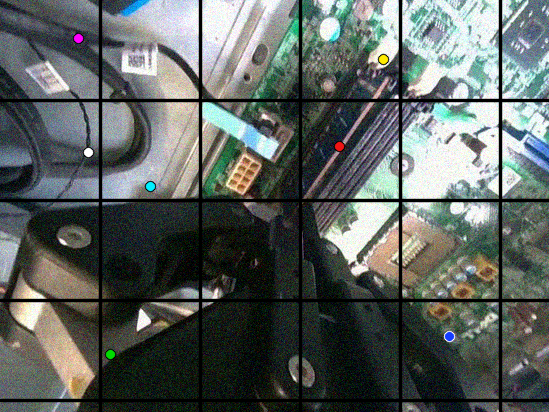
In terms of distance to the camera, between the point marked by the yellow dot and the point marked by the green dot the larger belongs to the point marked by the yellow dot.
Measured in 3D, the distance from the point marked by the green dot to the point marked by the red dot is 0.103 m.
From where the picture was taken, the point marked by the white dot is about 0.176 m away.
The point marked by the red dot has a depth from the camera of 0.132 m.
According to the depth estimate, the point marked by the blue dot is 0.231 m from the camera.
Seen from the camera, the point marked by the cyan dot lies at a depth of 0.190 m.
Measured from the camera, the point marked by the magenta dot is 0.139 m away.
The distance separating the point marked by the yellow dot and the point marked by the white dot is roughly 0.149 m.
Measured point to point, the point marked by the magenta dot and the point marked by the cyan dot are 0.079 m apart.
